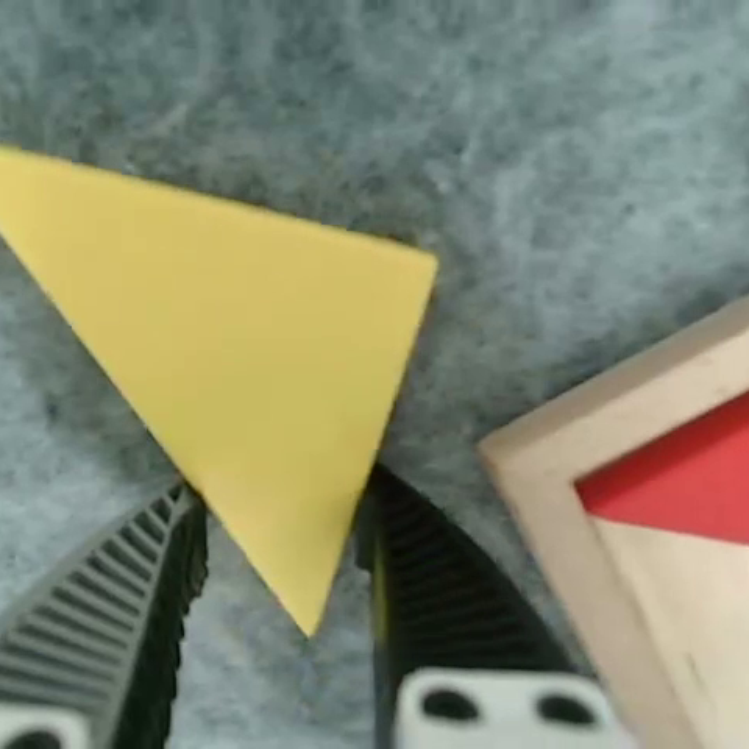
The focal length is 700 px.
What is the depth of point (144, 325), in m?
0.11
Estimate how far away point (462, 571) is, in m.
0.10
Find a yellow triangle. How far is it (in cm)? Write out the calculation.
Location: (253, 328)
Endpoints: (118, 389), (331, 228)
Apparent span = sqrt((331 - 118)^2 + (389 - 228)^2) = 267 px
Physical span ≈ 4.3 cm
Depth = focal length * physical span / apparent span = 700 * 4.3 / 267 = 11.3 cm
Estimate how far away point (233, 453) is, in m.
0.12
